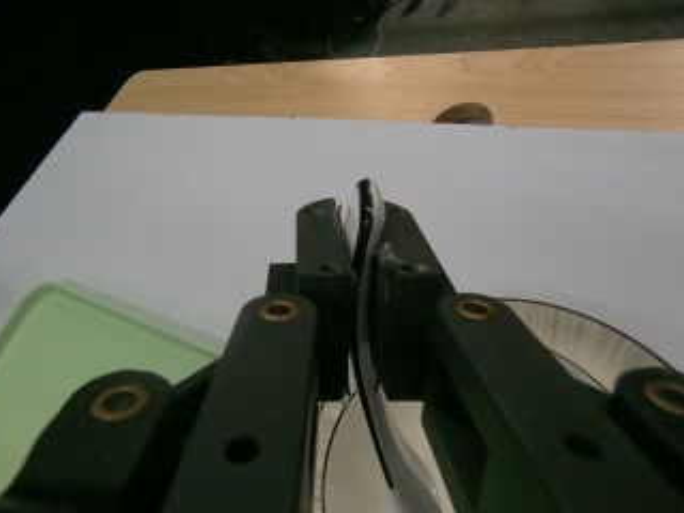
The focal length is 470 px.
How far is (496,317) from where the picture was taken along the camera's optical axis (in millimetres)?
74

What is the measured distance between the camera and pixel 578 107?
336 mm

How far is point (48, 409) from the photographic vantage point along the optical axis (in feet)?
1.209

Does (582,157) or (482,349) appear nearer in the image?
(482,349)

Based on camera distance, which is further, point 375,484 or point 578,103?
point 578,103

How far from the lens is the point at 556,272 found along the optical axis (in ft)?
0.860

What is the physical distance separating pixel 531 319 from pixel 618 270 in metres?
0.062

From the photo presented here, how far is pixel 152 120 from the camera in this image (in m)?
0.552

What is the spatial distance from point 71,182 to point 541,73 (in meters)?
0.530

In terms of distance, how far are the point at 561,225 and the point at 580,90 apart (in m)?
0.131

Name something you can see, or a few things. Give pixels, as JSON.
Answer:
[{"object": "spoon handle", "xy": [362, 353]}]

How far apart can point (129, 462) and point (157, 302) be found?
14.20 inches

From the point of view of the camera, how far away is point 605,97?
1.085 feet

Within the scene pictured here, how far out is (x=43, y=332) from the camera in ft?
1.393

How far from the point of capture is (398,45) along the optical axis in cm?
144.4

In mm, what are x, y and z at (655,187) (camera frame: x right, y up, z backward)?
(174, 39, -264)

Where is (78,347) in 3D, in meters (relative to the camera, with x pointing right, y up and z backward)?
(-0.229, -0.079, -0.391)

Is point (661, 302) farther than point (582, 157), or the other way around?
point (582, 157)
